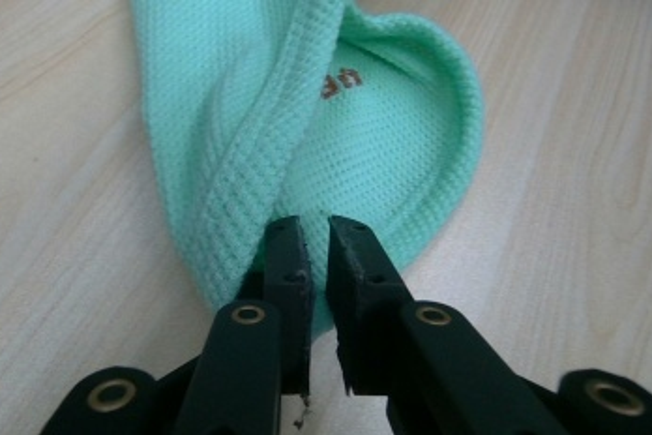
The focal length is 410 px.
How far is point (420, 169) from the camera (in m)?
0.116
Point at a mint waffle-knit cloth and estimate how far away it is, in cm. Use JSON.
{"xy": [313, 104], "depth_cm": 9.8}
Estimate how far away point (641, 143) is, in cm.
15.7
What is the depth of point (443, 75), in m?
0.126
